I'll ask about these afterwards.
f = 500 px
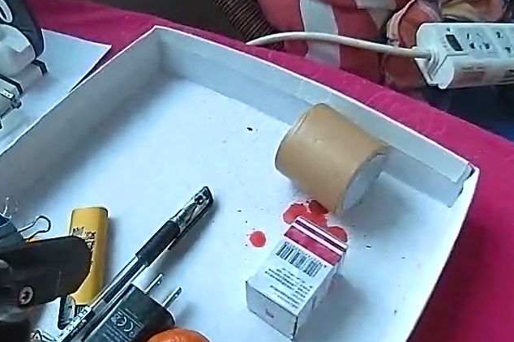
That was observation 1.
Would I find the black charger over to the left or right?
left

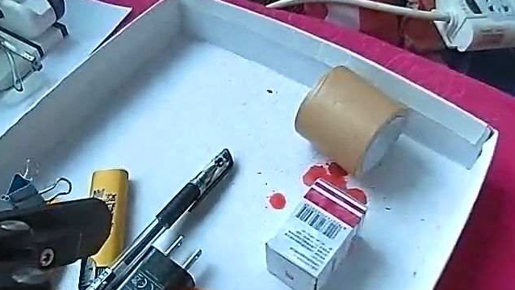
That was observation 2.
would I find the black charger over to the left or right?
left

